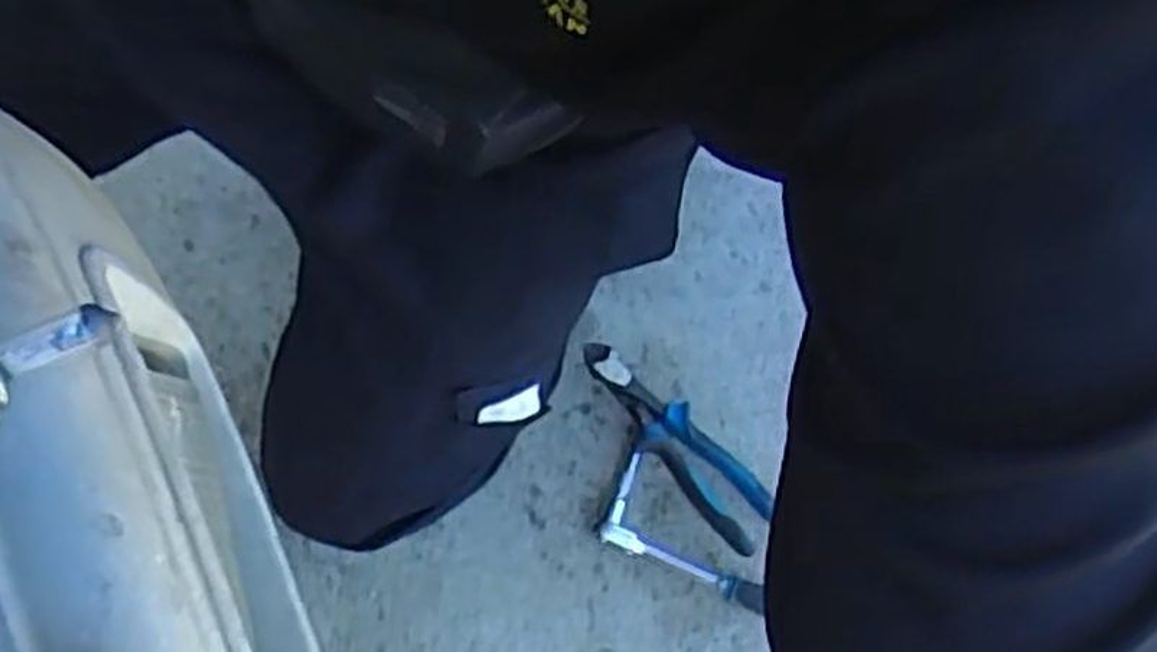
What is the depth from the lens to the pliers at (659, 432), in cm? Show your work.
Edges: (584, 361), (753, 544)
Physical span across the view ≈ 19.7 cm
Span in pixels = sqrt((753 - 584)^2 + (544 - 361)^2) = 249 px
Focal length ≈ 1120 px
Depth = focal length * physical span / span in pixels = 1120 * 19.7 / 249 = 88.6 cm
